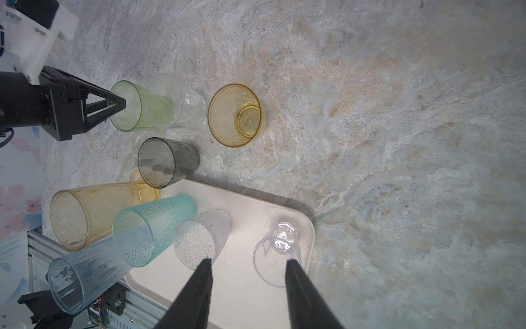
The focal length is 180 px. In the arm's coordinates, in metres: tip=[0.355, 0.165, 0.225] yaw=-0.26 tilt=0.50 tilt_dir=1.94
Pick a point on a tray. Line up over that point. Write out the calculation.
Tray: at (247, 303)
Spot straight below the gripper: (293, 189)
Offset right in the image ≈ -0.079 m
Offset up in the image ≈ -0.206 m
Image right, in the arm's axes = (cos(yaw), sin(yaw)) = (cos(-0.26), sin(-0.26)) = (0.966, -0.257)
Image up, in the arm's axes = (-sin(yaw), cos(yaw)) = (0.257, 0.966)
Move = offset right × image right + offset up × image up = -0.079 × (0.966, -0.257) + (-0.206) × (0.257, 0.966) = (-0.129, -0.179) m
Goal = tip + move = (0.355, 0.165) + (-0.129, -0.179) = (0.226, -0.014) m
Distance to move = √((-0.129)² + (-0.179)²) = 0.221 m
Lined up before the move (within 0.02 m)? 0.221 ≥ 0.02, so no
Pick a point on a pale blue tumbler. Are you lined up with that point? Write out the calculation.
Pale blue tumbler: at (145, 224)
Spot straight below the gripper: (293, 189)
Offset right in the image ≈ -0.185 m
Offset up in the image ≈ -0.036 m
Image right, in the arm's axes = (cos(yaw), sin(yaw)) = (cos(-0.26), sin(-0.26)) = (0.966, -0.257)
Image up, in the arm's axes = (-sin(yaw), cos(yaw)) = (0.257, 0.966)
Move = offset right × image right + offset up × image up = -0.185 × (0.966, -0.257) + (-0.036) × (0.257, 0.966) = (-0.188, 0.013) m
Goal = tip + move = (0.355, 0.165) + (-0.188, 0.013) = (0.167, 0.178) m
Distance to move = √((-0.188)² + 0.013²) = 0.188 m
Lined up (within 0.02 m)? 0.188 ≥ 0.02, so no
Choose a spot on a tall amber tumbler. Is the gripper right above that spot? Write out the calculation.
Tall amber tumbler: at (85, 209)
Spot straight below the gripper: (293, 189)
Offset right in the image ≈ -0.265 m
Offset up in the image ≈ -0.019 m
Image right, in the arm's axes = (cos(yaw), sin(yaw)) = (cos(-0.26), sin(-0.26)) = (0.966, -0.257)
Image up, in the arm's axes = (-sin(yaw), cos(yaw)) = (0.257, 0.966)
Move = offset right × image right + offset up × image up = -0.265 × (0.966, -0.257) + (-0.019) × (0.257, 0.966) = (-0.261, 0.050) m
Goal = tip + move = (0.355, 0.165) + (-0.261, 0.050) = (0.094, 0.215) m
Distance to move = √((-0.261)² + 0.050²) = 0.266 m
Lined up (within 0.02 m)? 0.266 ≥ 0.02, so no
